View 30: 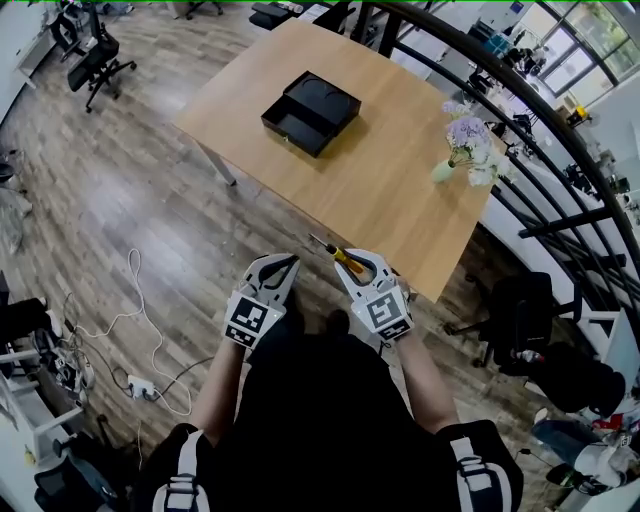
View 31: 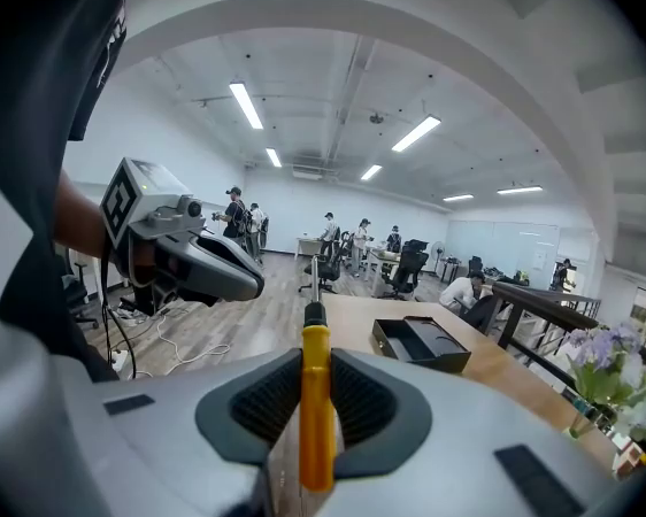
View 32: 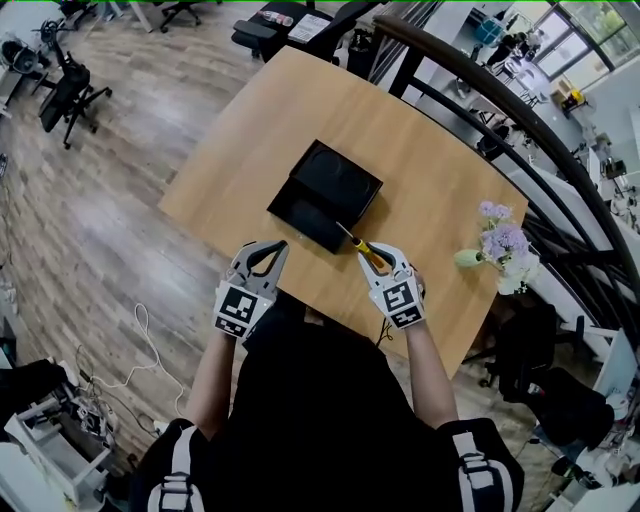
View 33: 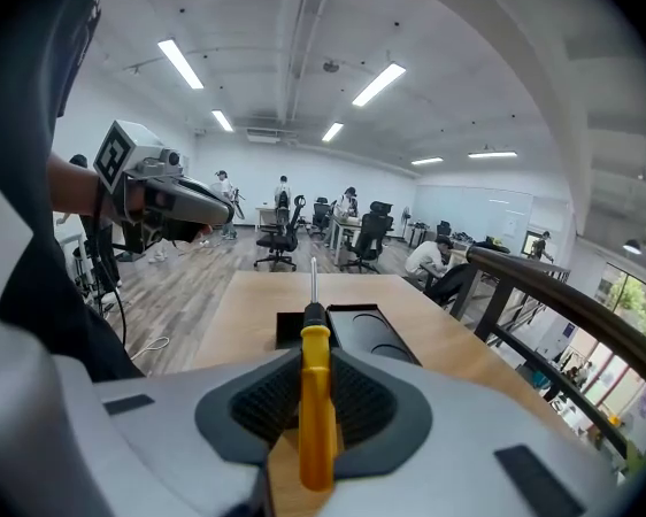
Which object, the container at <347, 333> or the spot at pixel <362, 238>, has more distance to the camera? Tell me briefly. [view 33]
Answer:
The spot at pixel <362, 238>, it's more distant.
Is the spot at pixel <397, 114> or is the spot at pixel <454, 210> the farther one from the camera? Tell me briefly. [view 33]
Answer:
The spot at pixel <454, 210> is more distant.
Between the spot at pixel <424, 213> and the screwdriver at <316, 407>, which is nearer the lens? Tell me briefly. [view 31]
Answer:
Pretty sure it's the screwdriver at <316, 407>.
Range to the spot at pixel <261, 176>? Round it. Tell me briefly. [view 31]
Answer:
It's roughly 5.3 m from the lens.
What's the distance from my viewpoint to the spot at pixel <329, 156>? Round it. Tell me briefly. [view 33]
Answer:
Roughly 4.9 m from the viewpoint.
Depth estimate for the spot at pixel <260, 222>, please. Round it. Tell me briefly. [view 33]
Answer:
4.9 m from the camera.
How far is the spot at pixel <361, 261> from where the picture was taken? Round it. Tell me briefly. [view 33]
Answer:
Around 2.9 m.
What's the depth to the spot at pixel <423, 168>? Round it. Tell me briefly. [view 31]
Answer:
Roughly 4.6 m.
